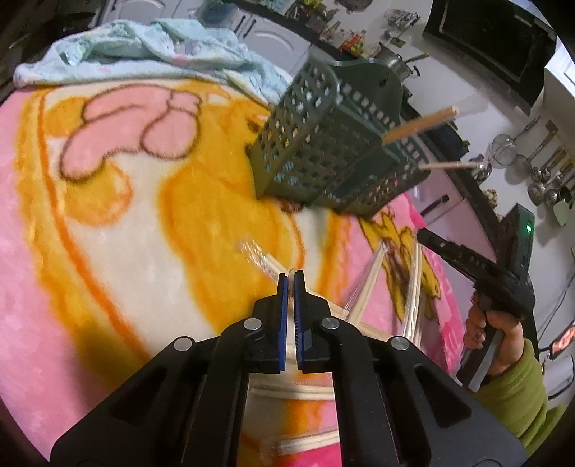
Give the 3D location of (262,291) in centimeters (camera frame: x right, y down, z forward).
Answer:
(-1.7, 4.4, 14.9)

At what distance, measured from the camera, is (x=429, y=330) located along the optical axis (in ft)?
0.82

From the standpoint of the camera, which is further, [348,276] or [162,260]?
[348,276]

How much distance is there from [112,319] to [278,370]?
3.67 inches

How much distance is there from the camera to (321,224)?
228 millimetres

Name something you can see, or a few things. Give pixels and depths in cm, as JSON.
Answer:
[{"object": "pink cartoon blanket", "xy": [107, 251], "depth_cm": 10.0}, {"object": "green utensil caddy", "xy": [323, 151], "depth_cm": 16.8}]

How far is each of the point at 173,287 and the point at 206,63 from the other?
0.32 metres

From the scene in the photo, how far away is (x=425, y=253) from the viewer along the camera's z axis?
15.11 inches

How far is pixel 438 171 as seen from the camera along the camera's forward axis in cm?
51.0

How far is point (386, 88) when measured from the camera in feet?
0.62

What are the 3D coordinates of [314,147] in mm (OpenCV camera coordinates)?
(21, -62, 162)

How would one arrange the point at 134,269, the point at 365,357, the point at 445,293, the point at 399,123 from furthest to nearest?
the point at 445,293
the point at 399,123
the point at 134,269
the point at 365,357

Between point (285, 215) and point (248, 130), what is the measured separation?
12.6cm

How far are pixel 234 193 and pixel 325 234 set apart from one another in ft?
0.33

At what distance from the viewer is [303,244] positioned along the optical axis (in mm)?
197

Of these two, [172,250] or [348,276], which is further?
[348,276]

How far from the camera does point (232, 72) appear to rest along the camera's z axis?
0.29 metres

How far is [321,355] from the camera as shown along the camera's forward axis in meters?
0.07
